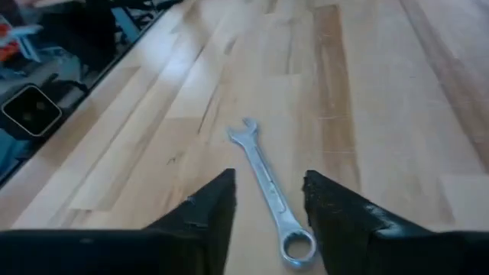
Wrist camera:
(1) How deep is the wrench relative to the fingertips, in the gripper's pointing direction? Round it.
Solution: 2cm.
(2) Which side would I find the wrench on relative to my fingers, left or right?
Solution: Right.
